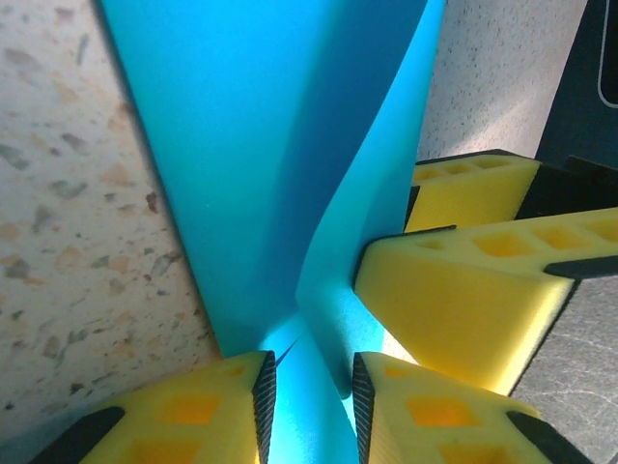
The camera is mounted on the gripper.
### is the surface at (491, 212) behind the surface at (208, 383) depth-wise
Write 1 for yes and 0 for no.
1

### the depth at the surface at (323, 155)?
approx. 8.0 centimetres

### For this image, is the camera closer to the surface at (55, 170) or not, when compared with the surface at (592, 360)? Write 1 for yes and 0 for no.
1

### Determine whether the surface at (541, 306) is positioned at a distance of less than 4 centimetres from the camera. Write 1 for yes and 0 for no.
0

